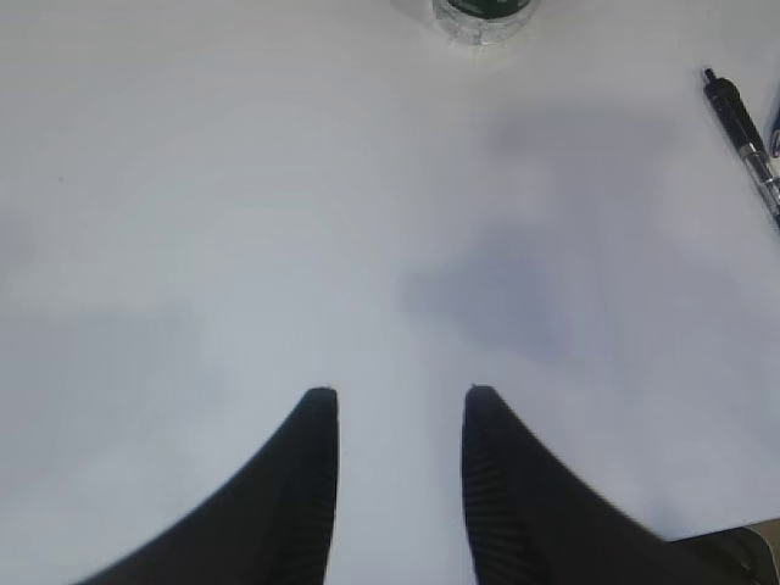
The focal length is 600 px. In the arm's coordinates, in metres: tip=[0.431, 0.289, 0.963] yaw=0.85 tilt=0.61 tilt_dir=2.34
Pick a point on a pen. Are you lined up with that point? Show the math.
Pen: pixel (722, 92)
Going straight down, the gripper lands at: (374, 423)
Error right in the picture ≈ 0.198 m
Error up in the picture ≈ 0.188 m
Picture right, in the arm's axes = (cos(yaw), sin(yaw)) = (cos(0.85), sin(0.85)) = (0.660, 0.751)
Picture up, in the arm's axes = (-sin(yaw), cos(yaw)) = (-0.751, 0.660)
Move = error right * picture right + error up * picture up = 0.198 * (0.660, 0.751) + 0.188 * (-0.751, 0.660) = (-0.011, 0.273) m
New position = tip + move = (0.431, 0.289) + (-0.011, 0.273) = (0.420, 0.562) m
Length of the move = sqrt((-0.011)^2 + 0.273^2) = 0.273 m
Lined up (within 0.02 m)? 0.273 >= 0.02, so no
